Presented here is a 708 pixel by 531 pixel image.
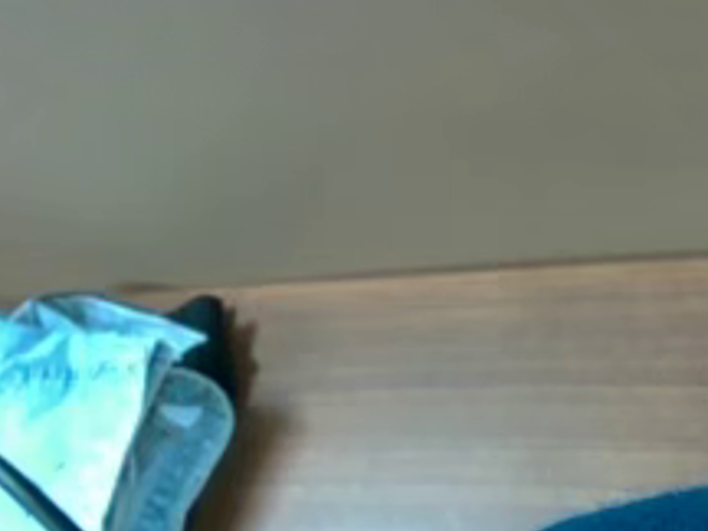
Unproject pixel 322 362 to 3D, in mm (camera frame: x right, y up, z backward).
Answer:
(-21, -72, -800)

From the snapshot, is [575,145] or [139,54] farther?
[139,54]

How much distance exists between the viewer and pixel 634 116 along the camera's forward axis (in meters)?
0.565

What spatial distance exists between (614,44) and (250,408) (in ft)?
1.374

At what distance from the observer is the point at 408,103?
0.620 m

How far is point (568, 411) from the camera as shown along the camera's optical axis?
65.0 cm

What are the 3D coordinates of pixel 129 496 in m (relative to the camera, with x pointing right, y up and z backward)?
(-0.146, -0.154, -0.722)

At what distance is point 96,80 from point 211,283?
10.48 inches

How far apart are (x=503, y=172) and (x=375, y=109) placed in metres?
0.087

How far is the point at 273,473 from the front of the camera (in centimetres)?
76.1

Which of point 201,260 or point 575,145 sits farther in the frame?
point 201,260

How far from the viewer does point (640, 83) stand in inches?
21.26

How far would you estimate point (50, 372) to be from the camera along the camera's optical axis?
86.3 cm

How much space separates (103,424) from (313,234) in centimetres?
19.8

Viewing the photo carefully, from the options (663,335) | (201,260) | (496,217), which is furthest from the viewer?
(201,260)

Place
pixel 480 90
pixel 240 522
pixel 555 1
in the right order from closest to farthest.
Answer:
1. pixel 555 1
2. pixel 480 90
3. pixel 240 522

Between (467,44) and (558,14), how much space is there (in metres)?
0.058

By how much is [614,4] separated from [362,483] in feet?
1.185

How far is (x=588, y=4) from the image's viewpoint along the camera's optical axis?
1.659 feet

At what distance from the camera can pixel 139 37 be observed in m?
0.643

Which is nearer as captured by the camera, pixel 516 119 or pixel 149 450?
pixel 516 119

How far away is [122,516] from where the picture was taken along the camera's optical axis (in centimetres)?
71.5

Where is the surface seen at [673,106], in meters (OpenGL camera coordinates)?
(0.169, 0.084, -0.548)
